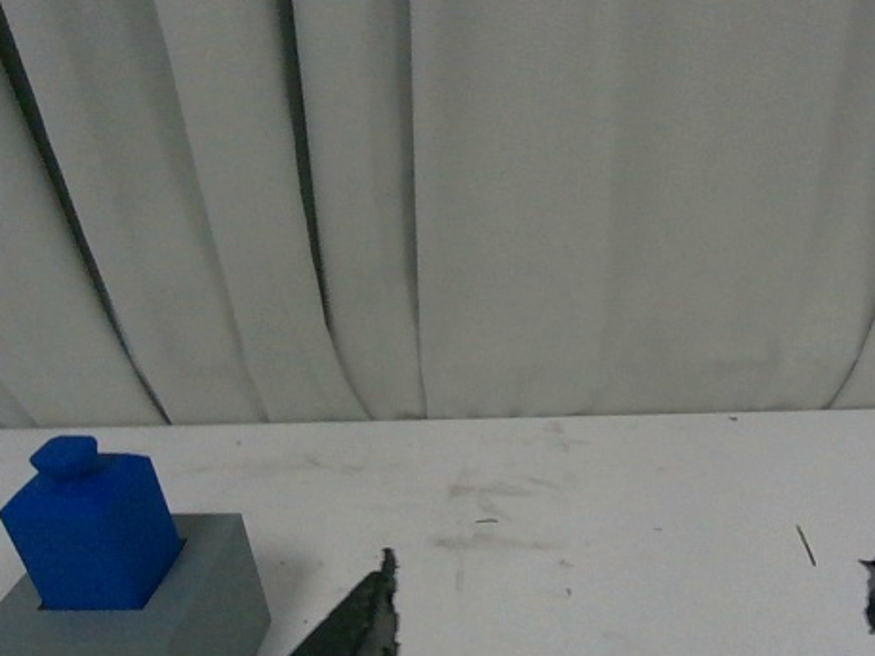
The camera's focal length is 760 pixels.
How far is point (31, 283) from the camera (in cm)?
52.8
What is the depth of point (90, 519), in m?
0.31
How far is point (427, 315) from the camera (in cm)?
55.3
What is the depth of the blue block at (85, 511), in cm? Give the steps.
Actual size ≈ 8.0 cm
Edges: (51, 439), (131, 606)
Apparent size = √((131 - 51)² + (606 - 439)²) = 185 px
Distance from the camera = focal length × actual size / apparent size = 760 × 8.0 / 185 = 32.9 cm
